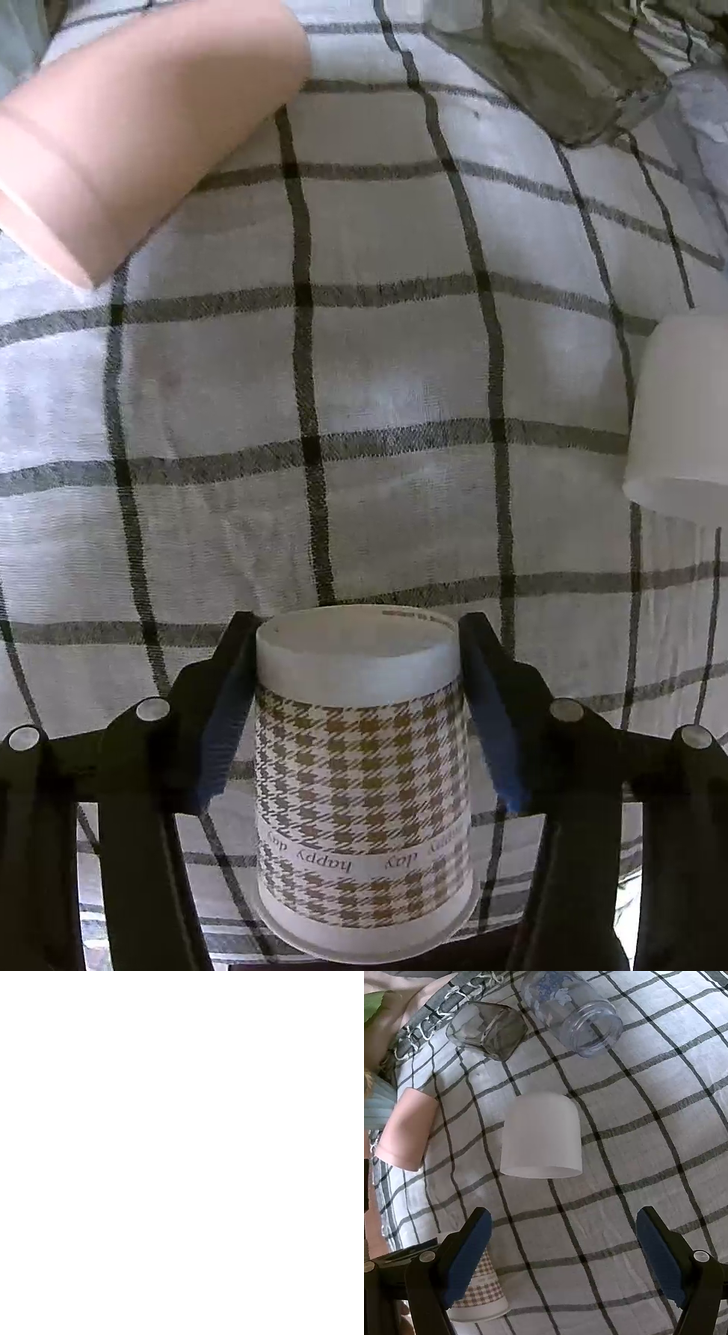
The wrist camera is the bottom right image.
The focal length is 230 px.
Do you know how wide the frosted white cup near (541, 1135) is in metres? 0.065
